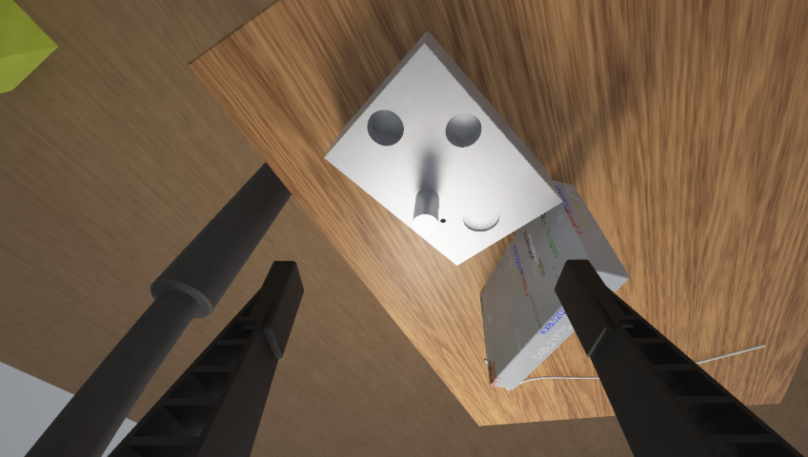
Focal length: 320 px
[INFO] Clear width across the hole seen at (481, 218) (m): 0.032
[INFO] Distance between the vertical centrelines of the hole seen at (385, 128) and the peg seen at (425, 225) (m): 0.070
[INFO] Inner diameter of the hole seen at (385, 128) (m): 0.028
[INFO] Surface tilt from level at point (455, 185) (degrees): 0
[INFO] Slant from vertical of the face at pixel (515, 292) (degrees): 0
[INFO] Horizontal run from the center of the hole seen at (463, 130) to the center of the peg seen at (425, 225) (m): 0.066
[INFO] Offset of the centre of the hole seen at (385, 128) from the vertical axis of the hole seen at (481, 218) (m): 0.113
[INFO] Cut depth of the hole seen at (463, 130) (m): 0.013
